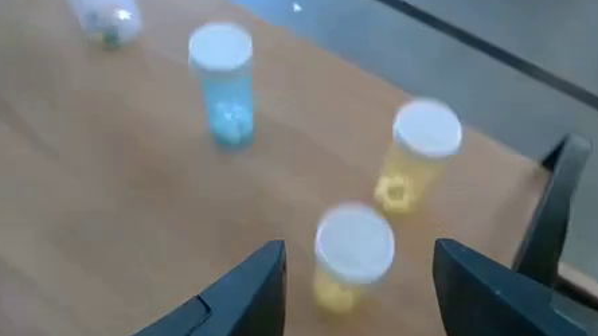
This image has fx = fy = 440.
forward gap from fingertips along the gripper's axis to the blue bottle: 0.091 m
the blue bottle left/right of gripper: Left
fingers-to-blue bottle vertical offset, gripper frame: Up 0.030 m
